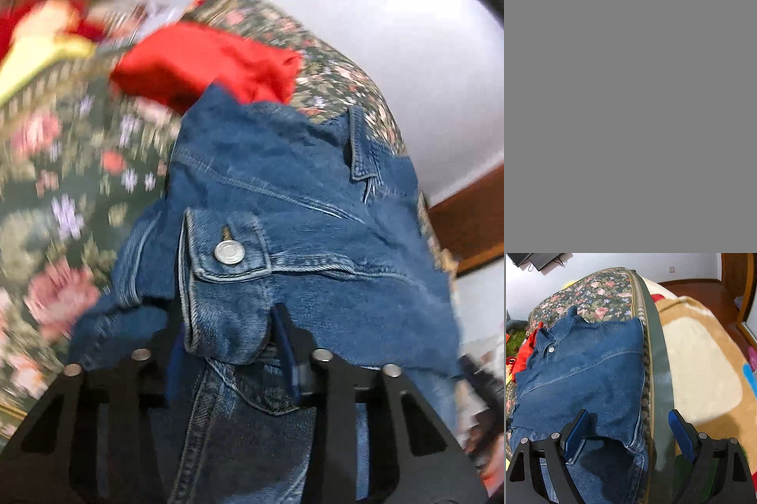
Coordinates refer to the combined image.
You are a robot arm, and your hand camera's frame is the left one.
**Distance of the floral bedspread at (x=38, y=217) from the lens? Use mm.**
approximately 110 mm

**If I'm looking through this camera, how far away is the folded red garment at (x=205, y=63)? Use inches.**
approximately 8.7 in

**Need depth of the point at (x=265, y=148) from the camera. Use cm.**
approximately 22.1 cm

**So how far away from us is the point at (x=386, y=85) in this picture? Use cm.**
approximately 108.5 cm

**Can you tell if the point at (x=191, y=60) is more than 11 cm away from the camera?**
yes

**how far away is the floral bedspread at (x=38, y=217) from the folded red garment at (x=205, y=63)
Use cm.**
approximately 25.6 cm

